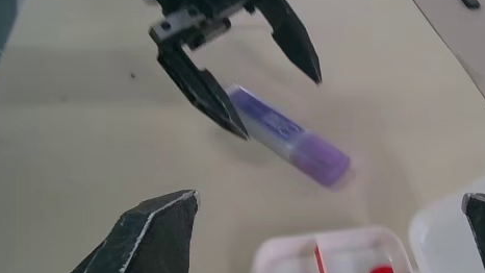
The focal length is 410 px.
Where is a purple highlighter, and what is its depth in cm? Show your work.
Position in the image: (292, 143)
Opposite edges: (273, 151), (293, 121)
Apparent size = √((293 − 273)² + (151 − 121)²) = 36 px
Actual size ≈ 2.5 cm
Depth = focal length × actual size ÷ apparent size = 410 × 2.5 ÷ 36 = 28.5 cm
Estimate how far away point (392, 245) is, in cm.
24.2
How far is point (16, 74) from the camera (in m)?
0.322
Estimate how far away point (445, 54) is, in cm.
38.6
